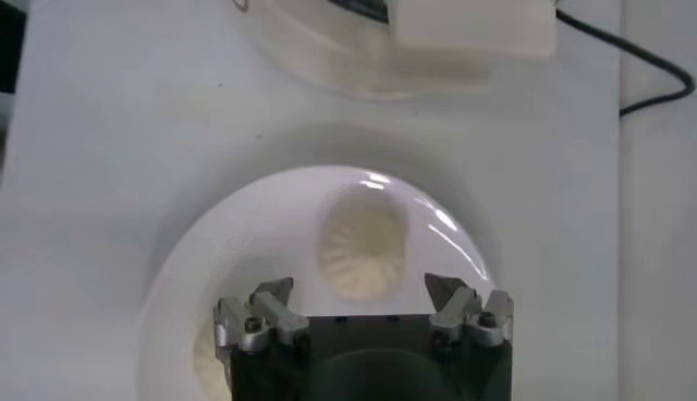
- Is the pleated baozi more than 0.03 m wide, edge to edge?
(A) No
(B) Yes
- B
